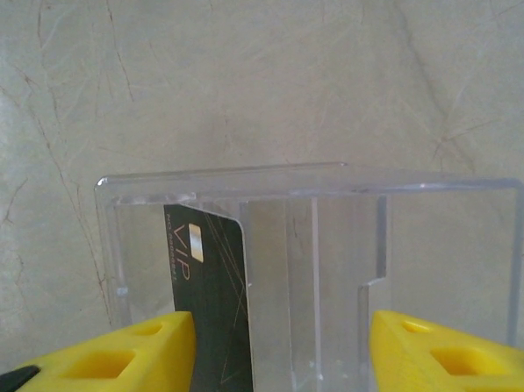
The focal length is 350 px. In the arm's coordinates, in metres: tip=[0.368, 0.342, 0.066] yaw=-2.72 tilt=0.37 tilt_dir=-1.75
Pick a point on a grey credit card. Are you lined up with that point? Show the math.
Grey credit card: at (205, 242)
Where the gripper would land: (255, 269)
Error right in the image ≈ -0.019 m
Error up in the image ≈ 0.022 m
Image right, in the arm's axes = (cos(yaw), sin(yaw)) = (cos(-2.72), sin(-2.72)) = (-0.912, -0.409)
Image up, in the arm's axes = (-sin(yaw), cos(yaw)) = (0.409, -0.912)
Move = error right × image right + error up × image up = -0.019 × (-0.912, -0.409) + 0.022 × (0.409, -0.912) = (0.026, -0.012) m
New position = tip + move = (0.368, 0.342) + (0.026, -0.012) = (0.394, 0.330) m
Distance to move = √(0.026² + (-0.012)²) = 0.029 m
Lined up (within 0.02 m)? 0.029 ≥ 0.02, so no
